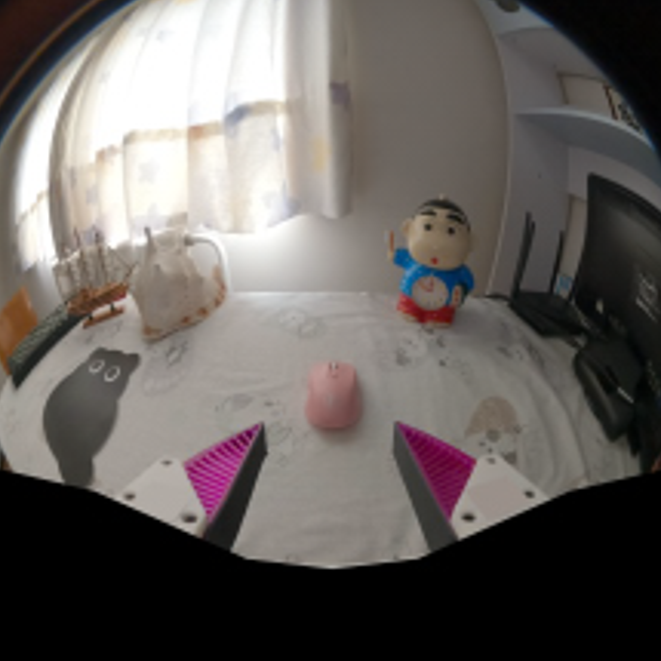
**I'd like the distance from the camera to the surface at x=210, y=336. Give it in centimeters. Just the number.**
44.0

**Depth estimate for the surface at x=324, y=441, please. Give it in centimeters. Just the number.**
28.8

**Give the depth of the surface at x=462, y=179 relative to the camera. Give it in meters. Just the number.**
0.614

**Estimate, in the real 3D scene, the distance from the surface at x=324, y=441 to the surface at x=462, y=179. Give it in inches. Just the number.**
29.6

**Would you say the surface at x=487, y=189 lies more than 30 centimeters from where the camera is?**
Yep

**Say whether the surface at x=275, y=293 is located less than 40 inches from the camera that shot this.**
Yep

